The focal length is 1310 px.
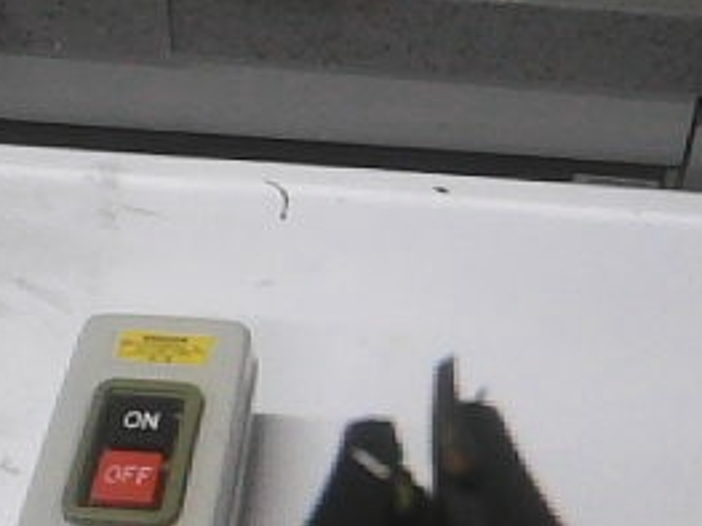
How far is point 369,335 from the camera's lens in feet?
1.658

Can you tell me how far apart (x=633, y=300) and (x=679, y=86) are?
0.294 feet

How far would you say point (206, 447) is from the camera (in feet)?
1.298

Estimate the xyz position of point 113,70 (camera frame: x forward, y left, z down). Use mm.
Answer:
(561, 101, -82)

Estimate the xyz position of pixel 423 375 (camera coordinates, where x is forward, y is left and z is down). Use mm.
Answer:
(491, -27, 41)

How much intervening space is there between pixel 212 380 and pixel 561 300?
16.6cm

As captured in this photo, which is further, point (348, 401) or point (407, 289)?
point (407, 289)

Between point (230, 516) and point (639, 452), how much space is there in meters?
0.152

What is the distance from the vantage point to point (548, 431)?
471mm

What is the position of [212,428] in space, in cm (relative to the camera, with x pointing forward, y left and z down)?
(40.1, 4.1, 4.9)

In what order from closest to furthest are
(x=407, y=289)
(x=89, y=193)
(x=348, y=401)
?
(x=348, y=401) < (x=407, y=289) < (x=89, y=193)

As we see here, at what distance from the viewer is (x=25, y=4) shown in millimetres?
528

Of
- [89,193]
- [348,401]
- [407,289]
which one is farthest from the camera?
[89,193]

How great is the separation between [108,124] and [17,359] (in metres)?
0.136

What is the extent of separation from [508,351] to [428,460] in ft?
1.323

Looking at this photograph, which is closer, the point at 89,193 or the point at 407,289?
the point at 407,289

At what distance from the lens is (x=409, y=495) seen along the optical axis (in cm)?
9.6

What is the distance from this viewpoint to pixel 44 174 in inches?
22.40

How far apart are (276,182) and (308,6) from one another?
0.087 meters

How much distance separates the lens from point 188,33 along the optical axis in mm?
532

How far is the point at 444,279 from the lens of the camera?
1.736ft

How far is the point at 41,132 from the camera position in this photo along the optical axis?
59.8 centimetres
